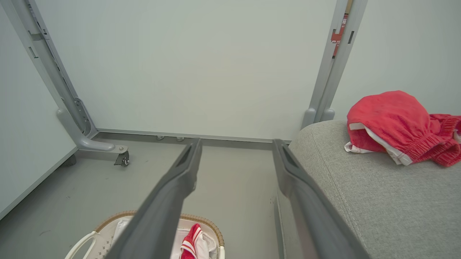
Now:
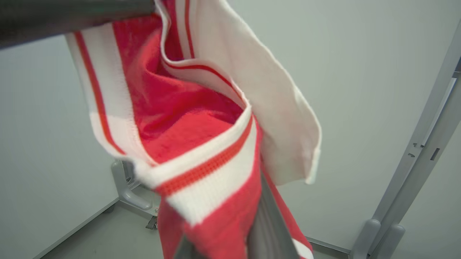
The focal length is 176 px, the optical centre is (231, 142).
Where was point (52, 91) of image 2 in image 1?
out of view
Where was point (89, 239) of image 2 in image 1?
[59, 189]
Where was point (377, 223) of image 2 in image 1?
[313, 111]
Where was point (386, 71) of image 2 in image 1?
out of view
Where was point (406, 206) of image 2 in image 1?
[333, 91]
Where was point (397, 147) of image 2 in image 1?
[321, 35]
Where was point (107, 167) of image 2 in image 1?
[53, 115]
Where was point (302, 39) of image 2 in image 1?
out of view
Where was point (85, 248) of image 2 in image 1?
[58, 197]
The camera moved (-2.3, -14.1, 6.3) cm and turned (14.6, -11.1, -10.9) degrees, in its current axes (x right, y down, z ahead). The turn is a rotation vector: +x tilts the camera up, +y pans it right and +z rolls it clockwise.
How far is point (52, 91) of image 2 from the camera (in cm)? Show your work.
Same point in image 1: out of view, so can't triangulate
Depth: about 48.2 cm
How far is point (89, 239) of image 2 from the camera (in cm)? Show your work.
Same point in image 1: (59, 189)
Lens distortion: too large to triangulate
Depth: about 67.5 cm
